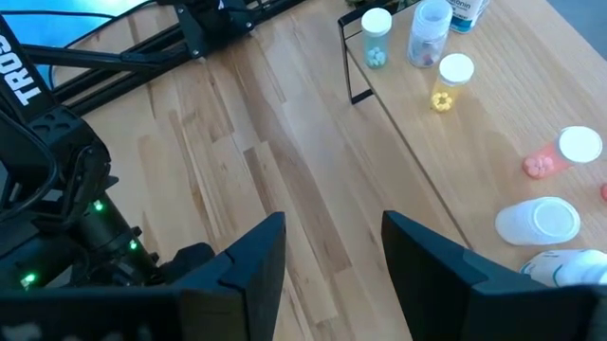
Q: Turn the photo upside down with a half-turn. Is the large white bottle near <561, 268> then to the left or right of the yellow bottle near <456, 67>?
A: Left.
Q: If the image were flipped left-to-right, on which side of the large white bottle near <561, 268> would the white cap near <377, 17> be, right or left?
A: Right.
Q: From the camera's view, which side of the gripper, right or left, is the same side the white cap near <377, 17> is on?
A: Right.
Q: Suppose the yellow bottle near <456, 67> were carried across to the other side of the gripper. Would the gripper then be to the right of it, as the camera sees it?
A: Yes.
